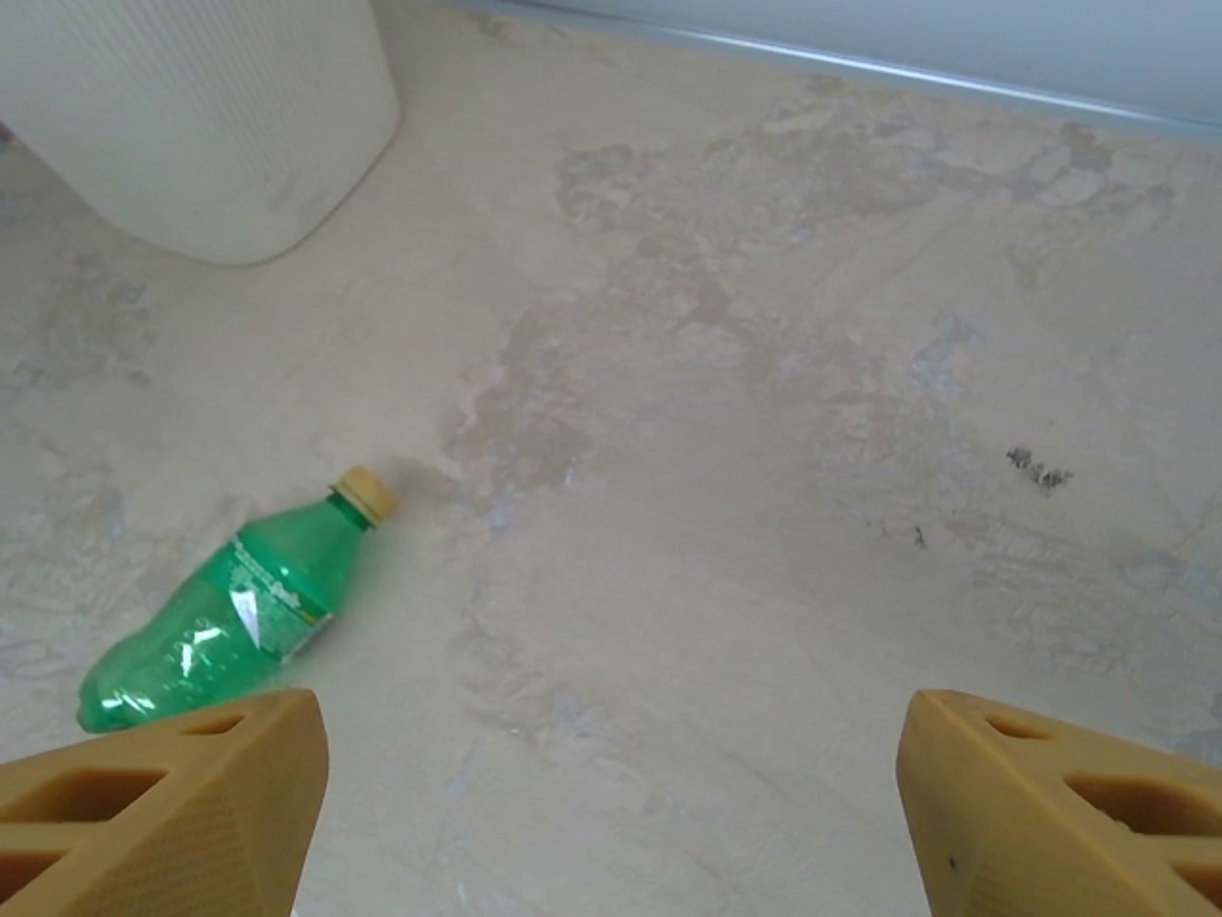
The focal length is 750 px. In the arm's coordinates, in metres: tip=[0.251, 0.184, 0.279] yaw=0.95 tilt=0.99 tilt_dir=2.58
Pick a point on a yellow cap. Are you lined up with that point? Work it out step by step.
Yellow cap: pixel (358, 486)
Where the gripper would land if it went straight down: (673, 838)
Offset right in the image ≈ -0.149 m
Offset up in the image ≈ 0.153 m
Image right, in the arm's axes = (cos(yaw), sin(yaw)) = (cos(0.95), sin(0.95)) = (0.582, 0.813)
Image up, in the arm's axes = (-sin(yaw), cos(yaw)) = (-0.813, 0.582)
Move = offset right · image right + offset up · image up = -0.149 · (0.582, 0.813) + 0.153 · (-0.813, 0.582) = (-0.211, -0.032) m
New position = tip + move = (0.251, 0.184) + (-0.211, -0.032) = (0.040, 0.152) m
Distance to move = √((-0.211)² + (-0.032)²) = 0.213 m
Lined up (within 0.02 m)? 0.213 ≥ 0.02, so no
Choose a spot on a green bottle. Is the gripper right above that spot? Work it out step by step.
Green bottle: pixel (249, 610)
Where the gripper would land if it went straight down: (673, 838)
Offset right in the image ≈ -0.183 m
Offset up in the image ≈ 0.087 m
Image right, in the arm's axes = (cos(yaw), sin(yaw)) = (cos(0.95), sin(0.95)) = (0.582, 0.813)
Image up, in the arm's axes = (-sin(yaw), cos(yaw)) = (-0.813, 0.582)
Move = offset right · image right + offset up · image up = -0.183 · (0.582, 0.813) + 0.087 · (-0.813, 0.582) = (-0.177, -0.098) m
New position = tip + move = (0.251, 0.184) + (-0.177, -0.098) = (0.074, 0.086) m
Distance to move = √((-0.177)² + (-0.098)²) = 0.202 m
Lined up (within 0.02 m)? 0.202 ≥ 0.02, so no
